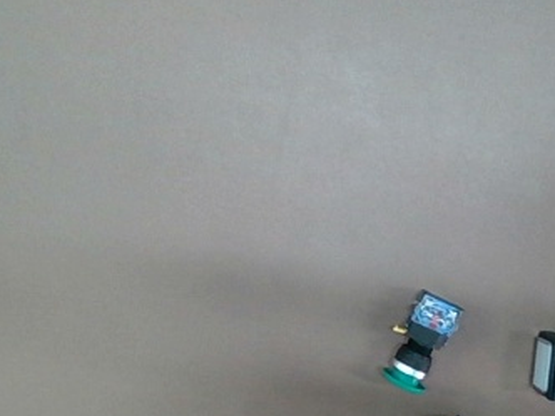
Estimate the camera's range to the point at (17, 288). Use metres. 0.557 metres
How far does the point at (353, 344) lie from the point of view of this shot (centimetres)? 51.5 centimetres
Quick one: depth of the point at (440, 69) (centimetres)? 50.4 centimetres
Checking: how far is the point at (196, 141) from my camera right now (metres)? 0.533 metres
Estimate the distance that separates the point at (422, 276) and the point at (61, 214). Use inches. 11.7 inches
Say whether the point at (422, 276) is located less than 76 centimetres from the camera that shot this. yes
